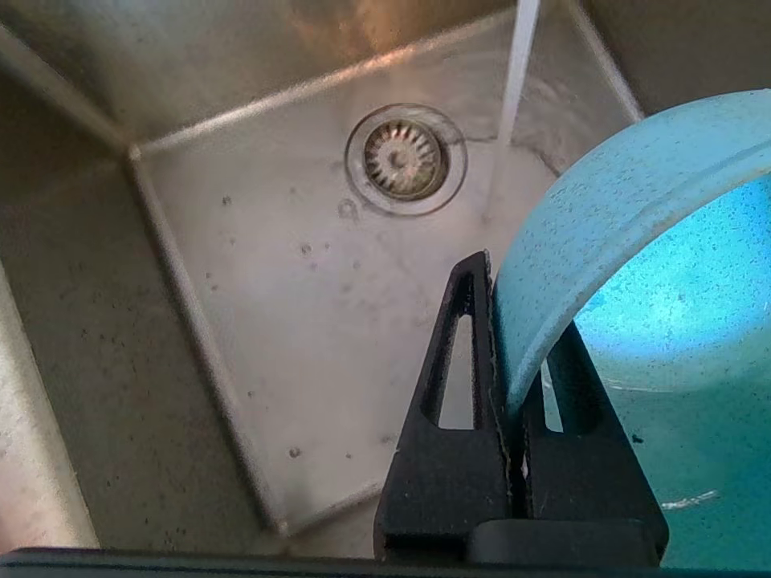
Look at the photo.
**The teal bowl located at 736,246 doesn't move, so does the strainer drain have to travel farther from the camera or closer to the camera to get to it?**
Closer.

**Is the strainer drain narrow enough to go between the gripper's fingers at their full opening of 5.8 cm?**
No.

**State whether the strainer drain lies to the right or left of the teal bowl located at 736,246 as seen in the image.**
Left.

**Judging by the image, which way, down or up, should the teal bowl located at 736,246 go to reach the strainer drain?**
Up.

